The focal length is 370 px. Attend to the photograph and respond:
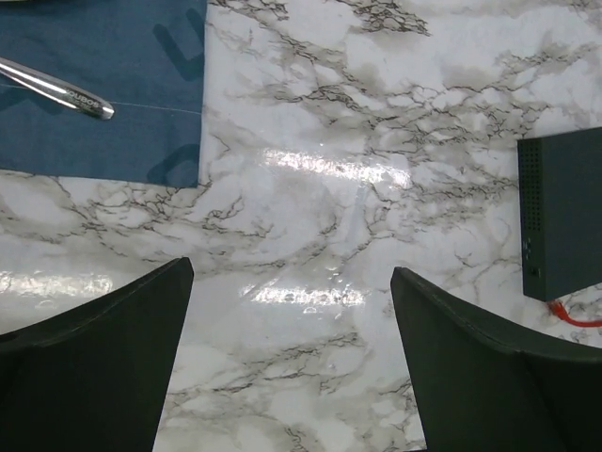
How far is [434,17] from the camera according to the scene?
11.89 inches

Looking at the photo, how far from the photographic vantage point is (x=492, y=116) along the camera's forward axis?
335mm

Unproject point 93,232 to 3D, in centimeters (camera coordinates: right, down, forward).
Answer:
(-13.9, 0.1, 24.2)

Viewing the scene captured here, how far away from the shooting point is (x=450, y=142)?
324 mm

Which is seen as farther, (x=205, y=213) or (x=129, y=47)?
(x=205, y=213)

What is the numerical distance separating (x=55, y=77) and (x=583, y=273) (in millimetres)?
474

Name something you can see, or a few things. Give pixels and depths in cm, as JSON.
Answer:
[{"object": "blue placemat", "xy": [122, 146], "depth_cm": 23.5}, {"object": "spoon", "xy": [56, 89], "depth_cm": 21.8}]

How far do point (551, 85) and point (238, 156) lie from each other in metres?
0.31

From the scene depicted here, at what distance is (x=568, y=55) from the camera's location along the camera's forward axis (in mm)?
355

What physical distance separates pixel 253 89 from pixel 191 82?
4.5 centimetres

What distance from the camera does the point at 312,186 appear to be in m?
0.29

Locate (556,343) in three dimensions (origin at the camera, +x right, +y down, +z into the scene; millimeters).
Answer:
(52, 23, 75)

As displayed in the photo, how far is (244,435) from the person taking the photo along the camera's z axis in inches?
11.72

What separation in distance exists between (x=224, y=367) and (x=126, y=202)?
0.14 m

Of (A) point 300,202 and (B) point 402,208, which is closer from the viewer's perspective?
(A) point 300,202

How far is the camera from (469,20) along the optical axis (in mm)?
314

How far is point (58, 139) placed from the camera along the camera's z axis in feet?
0.73

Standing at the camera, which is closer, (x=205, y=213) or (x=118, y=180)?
(x=118, y=180)
